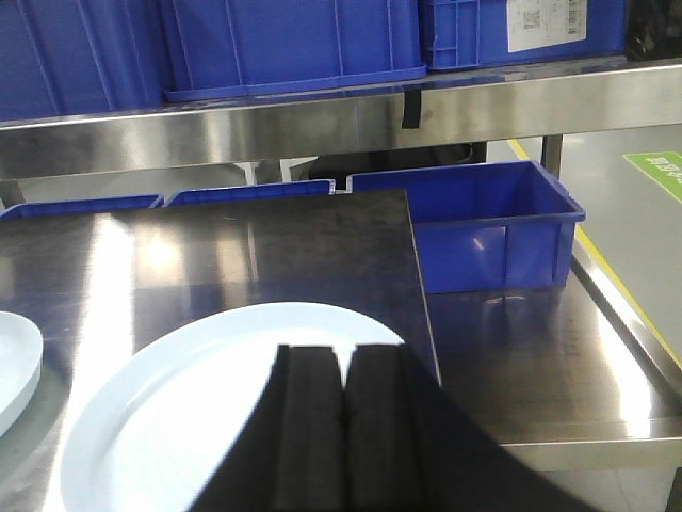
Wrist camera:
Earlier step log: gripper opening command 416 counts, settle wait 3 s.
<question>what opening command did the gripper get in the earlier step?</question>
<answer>The gripper opening command was 416 counts.</answer>
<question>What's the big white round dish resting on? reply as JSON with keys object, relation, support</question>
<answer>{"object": "white round dish", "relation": "on", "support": "shiny metal table"}</answer>
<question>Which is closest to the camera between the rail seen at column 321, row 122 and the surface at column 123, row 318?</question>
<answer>the surface at column 123, row 318</answer>
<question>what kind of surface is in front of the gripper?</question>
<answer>Shiny stainless steel tabletop</answer>
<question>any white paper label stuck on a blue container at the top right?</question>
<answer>Yes, there is one.</answer>
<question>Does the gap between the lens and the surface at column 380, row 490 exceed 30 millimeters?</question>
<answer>yes</answer>
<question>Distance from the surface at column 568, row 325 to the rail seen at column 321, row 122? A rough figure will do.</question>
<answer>677 millimeters</answer>
